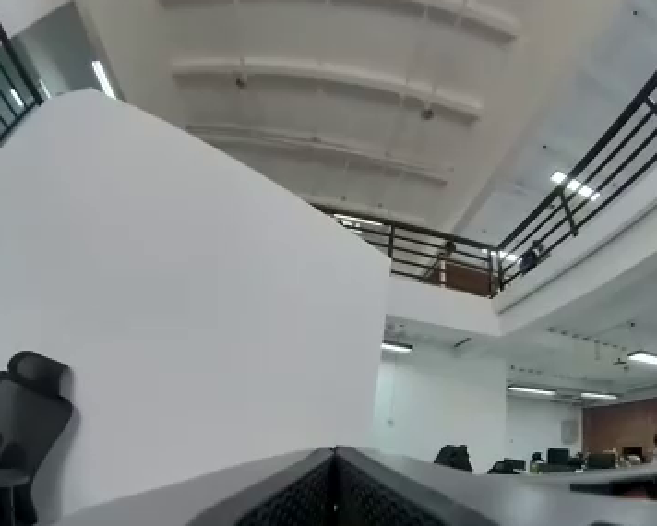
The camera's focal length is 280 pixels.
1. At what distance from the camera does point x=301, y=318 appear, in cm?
Close to 125.9 centimeters.
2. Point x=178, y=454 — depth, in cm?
It's about 89.7 centimeters away.
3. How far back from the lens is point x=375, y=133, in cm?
The camera is 553.0 centimeters from point x=375, y=133.
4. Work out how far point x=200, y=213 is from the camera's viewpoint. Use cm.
Maybe 153.2 centimeters.
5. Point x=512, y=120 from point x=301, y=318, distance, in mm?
It's about 4492 millimeters.
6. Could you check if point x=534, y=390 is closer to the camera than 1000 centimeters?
Yes
